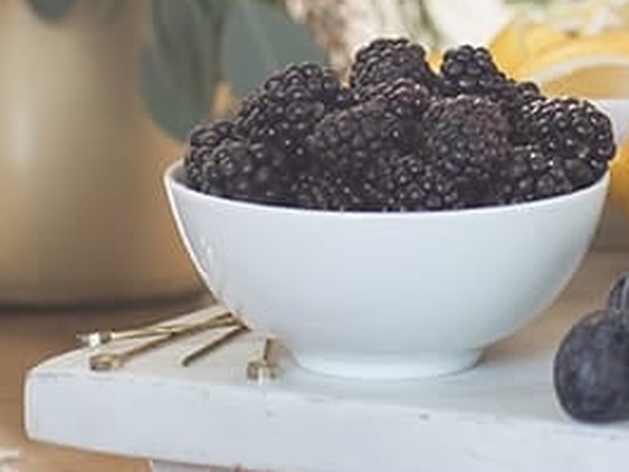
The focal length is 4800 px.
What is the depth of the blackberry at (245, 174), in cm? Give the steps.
Edges: (183, 161), (294, 178)
True size ≈ 2.9 cm
Size in the image = √((294 - 183)² + (178 - 161)²) = 112 px
Depth = focal length × true size / size in the image = 4800 × 2.9 / 112 = 124.3 cm
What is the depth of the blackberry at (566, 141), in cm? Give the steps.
Edges: (565, 97), (565, 194)
True size ≈ 2.5 cm
Size in the image = 194 - 97 = 97 px
Depth = focal length × true size / size in the image = 4800 × 2.5 / 97 = 123.7 cm
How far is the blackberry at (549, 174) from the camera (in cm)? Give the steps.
Edges: (508, 177), (592, 177)
True size ≈ 2.1 cm
Size in the image = 592 - 508 = 84 px
Depth = focal length × true size / size in the image = 4800 × 2.1 / 84 = 120.0 cm
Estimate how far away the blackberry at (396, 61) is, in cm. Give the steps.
Edges: (347, 75), (434, 71)
True size ≈ 2.3 cm
Size in the image = √((434 - 347)² + (75 - 71)²) = 87 px
Depth = focal length × true size / size in the image = 4800 × 2.3 / 87 = 126.9 cm
